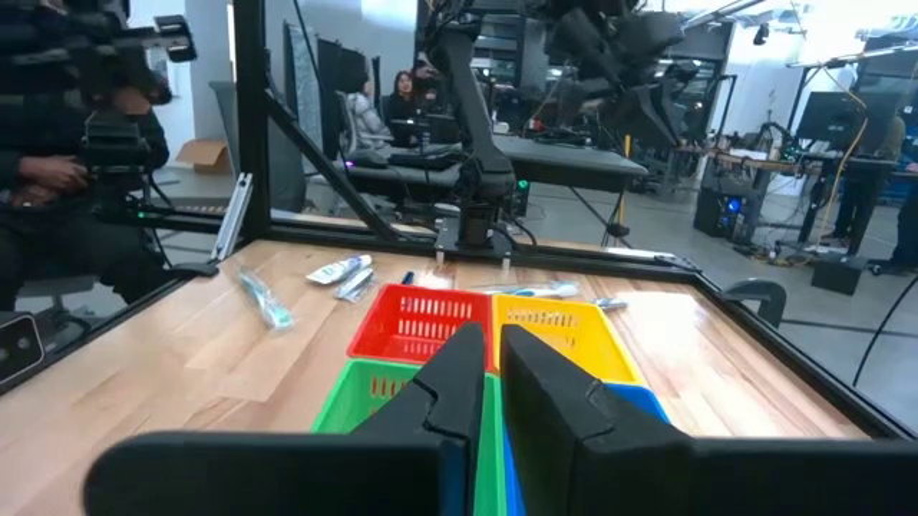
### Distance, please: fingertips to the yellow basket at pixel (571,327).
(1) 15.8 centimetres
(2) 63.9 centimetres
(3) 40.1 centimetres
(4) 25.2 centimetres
(3)

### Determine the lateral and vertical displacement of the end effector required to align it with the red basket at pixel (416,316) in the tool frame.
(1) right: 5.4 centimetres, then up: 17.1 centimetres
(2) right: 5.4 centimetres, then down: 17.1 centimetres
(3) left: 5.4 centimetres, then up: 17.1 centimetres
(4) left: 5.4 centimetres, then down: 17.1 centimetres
(4)

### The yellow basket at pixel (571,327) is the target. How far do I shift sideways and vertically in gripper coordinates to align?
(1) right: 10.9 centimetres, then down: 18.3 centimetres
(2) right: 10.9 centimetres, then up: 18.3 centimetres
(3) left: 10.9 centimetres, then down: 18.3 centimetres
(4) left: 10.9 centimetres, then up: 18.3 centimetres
(1)

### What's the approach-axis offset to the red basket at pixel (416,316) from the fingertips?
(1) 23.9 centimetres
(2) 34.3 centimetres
(2)

